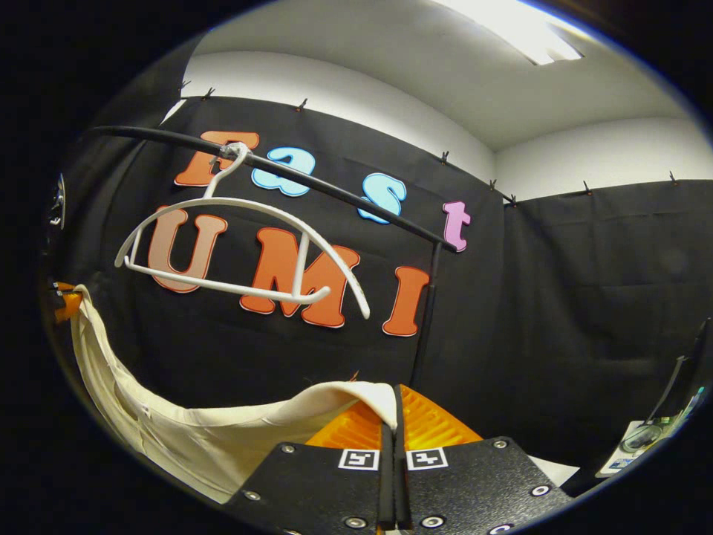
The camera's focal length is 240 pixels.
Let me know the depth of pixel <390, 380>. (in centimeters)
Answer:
82 centimeters
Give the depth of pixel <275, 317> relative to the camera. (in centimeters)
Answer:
73 centimeters
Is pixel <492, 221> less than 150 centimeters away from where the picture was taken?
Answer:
yep
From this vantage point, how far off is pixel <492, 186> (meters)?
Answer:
1.21 meters
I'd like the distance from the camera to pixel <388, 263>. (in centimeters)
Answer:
93 centimeters
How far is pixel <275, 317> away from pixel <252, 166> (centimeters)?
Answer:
58 centimeters
